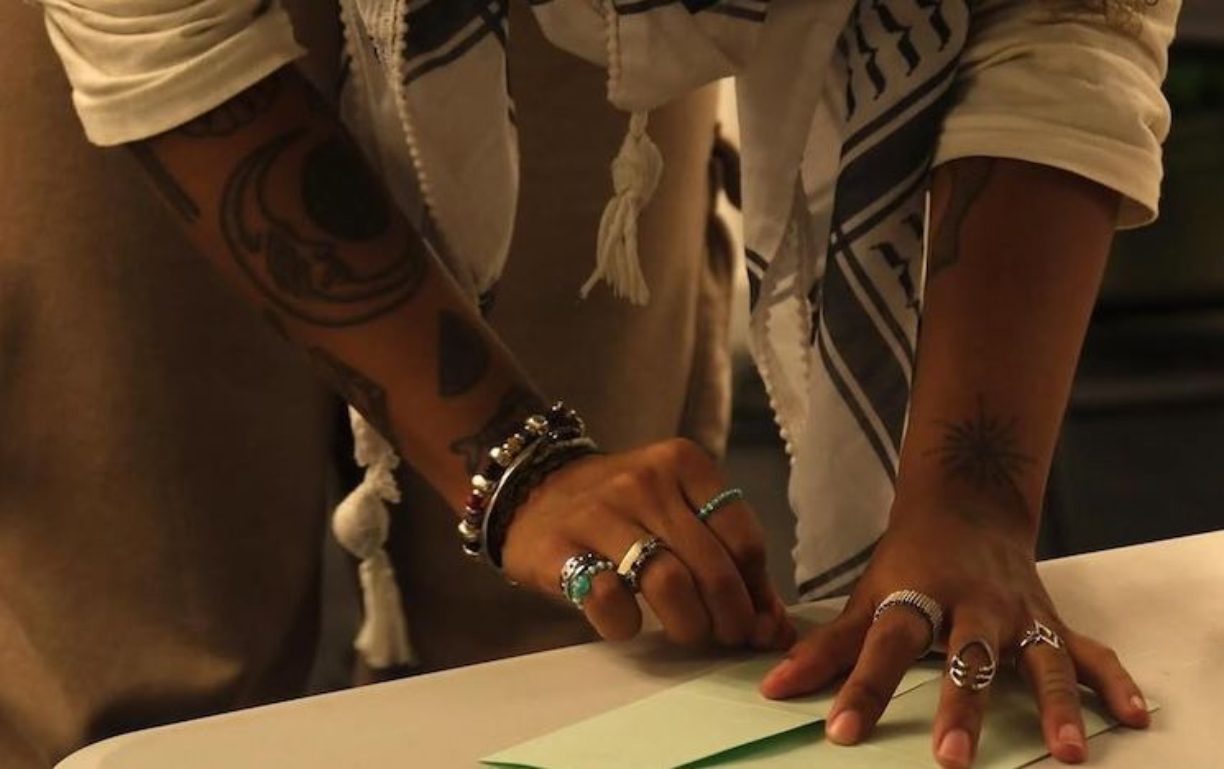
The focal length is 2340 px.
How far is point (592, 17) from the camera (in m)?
0.96
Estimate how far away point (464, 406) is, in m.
0.93
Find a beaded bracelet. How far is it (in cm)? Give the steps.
Location: (511, 465)
Edges: (459, 536), (564, 405)
Apparent size = sqrt((564 - 459)^2 + (536 - 405)^2) = 168 px
Real size ≈ 6.6 cm
Distance from the camera = focal length * real size / apparent size = 2340 * 6.6 / 168 = 91.9 cm
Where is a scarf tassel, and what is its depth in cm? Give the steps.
Location: (372, 554)
Edges: (352, 409), (385, 666)
Apparent size = sqrt((385 - 352)^2 + (666 - 409)^2) = 259 px
Real size ≈ 12.6 cm
Distance from the camera = focal length * real size / apparent size = 2340 * 12.6 / 259 = 113.8 cm
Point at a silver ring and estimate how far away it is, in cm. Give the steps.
Location: (919, 607)
Edges: (884, 597), (942, 625)
Apparent size = sqrt((942 - 884)^2 + (625 - 597)^2) = 64 px
Real size ≈ 2.3 cm
Distance from the camera = focal length * real size / apparent size = 2340 * 2.3 / 64 = 84.1 cm
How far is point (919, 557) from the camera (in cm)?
85.4
